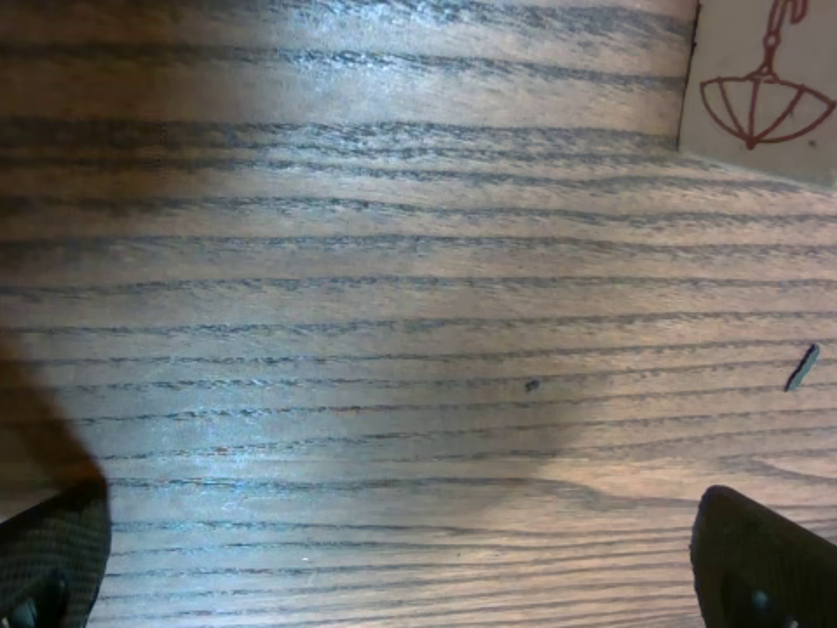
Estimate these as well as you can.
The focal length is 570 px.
The lateral correction needed for the block located at (816, 79) is to the right.
Along the tool axis, the block located at (816, 79) sits beyond the tool tip by 9 mm.
To face the red umbrella drawing located at (766, 110) head-on, the arm should shift in its camera frame up.
In the photo, the red umbrella drawing located at (766, 110) is found to the right of the gripper.
Along where the gripper points, the separation between its tips and the red umbrella drawing located at (766, 110) is 15 mm.
